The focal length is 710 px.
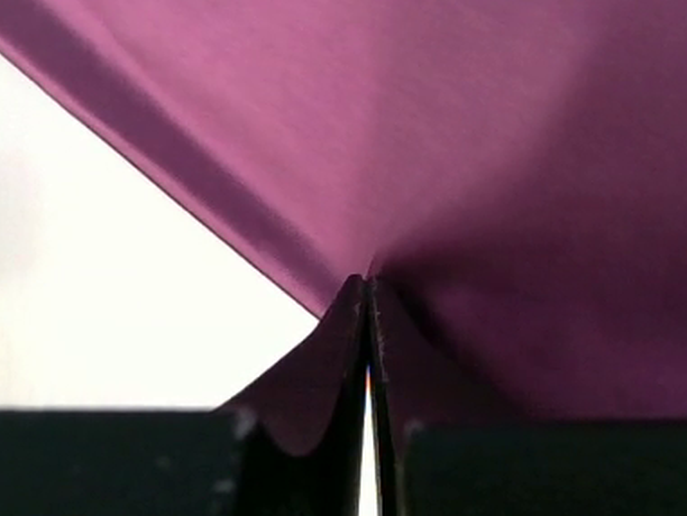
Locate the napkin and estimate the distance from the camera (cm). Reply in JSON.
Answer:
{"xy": [520, 13], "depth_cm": 11.6}

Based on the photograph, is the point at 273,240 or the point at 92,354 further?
the point at 92,354

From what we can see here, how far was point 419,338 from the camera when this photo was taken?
0.361ft

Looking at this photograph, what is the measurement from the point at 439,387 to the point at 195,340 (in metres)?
0.12

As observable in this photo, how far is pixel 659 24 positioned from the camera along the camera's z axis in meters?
0.10

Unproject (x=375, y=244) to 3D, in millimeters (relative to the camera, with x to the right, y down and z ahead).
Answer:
(7, -3, 148)

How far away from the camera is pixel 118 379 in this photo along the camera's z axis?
22.6 centimetres

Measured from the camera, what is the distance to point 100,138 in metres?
0.19

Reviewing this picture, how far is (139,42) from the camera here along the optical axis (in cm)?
17.3

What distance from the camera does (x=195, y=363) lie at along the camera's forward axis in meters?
0.20

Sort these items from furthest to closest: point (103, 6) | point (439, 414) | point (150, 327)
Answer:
1. point (150, 327)
2. point (103, 6)
3. point (439, 414)

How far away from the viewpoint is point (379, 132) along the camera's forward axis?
5.48 inches

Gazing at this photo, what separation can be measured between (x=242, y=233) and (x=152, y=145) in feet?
0.12

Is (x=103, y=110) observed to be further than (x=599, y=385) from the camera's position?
Yes

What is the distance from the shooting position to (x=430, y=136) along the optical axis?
13.3cm

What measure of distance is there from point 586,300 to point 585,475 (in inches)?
3.82

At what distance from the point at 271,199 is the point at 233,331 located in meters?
0.04

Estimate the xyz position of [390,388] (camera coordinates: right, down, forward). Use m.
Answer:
(0.006, 0.016, 0.090)
